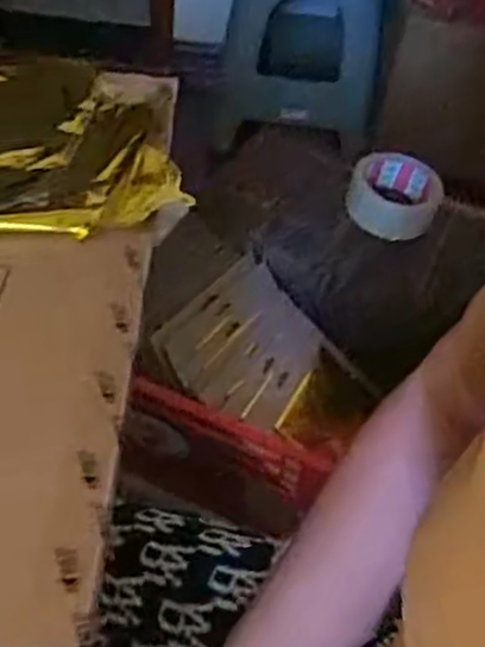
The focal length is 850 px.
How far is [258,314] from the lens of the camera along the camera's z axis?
35.41 inches

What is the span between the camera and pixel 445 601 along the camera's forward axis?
271 millimetres

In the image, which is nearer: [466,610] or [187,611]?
[466,610]

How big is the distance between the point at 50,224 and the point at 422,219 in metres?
0.565

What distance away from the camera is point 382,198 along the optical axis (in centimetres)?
95.8

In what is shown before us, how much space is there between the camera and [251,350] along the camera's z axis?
2.886 feet

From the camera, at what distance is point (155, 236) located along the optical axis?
1.780 ft

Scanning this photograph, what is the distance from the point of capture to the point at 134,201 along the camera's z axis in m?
0.546

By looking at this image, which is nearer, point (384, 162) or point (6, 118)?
point (6, 118)

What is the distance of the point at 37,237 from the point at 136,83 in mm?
215

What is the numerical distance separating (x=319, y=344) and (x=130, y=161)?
1.320ft

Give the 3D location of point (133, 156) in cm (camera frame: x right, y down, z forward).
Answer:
(-7.7, -11.9, 59.3)

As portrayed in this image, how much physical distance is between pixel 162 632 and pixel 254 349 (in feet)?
1.164

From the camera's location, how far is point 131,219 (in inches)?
21.06

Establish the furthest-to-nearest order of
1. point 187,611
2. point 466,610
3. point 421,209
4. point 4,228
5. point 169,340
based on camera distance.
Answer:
point 421,209 → point 169,340 → point 187,611 → point 4,228 → point 466,610

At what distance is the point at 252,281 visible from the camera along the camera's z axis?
0.920m

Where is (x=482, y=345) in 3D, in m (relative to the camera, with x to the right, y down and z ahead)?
(0.120, 0.011, 0.436)

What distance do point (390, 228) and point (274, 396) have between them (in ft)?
0.817

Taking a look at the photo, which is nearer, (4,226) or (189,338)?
(4,226)

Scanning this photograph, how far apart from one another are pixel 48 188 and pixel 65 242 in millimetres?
51

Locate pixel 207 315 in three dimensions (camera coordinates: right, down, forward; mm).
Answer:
(-36, -8, 858)

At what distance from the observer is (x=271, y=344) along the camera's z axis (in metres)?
0.895

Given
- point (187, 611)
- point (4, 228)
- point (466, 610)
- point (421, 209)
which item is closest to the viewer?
point (466, 610)
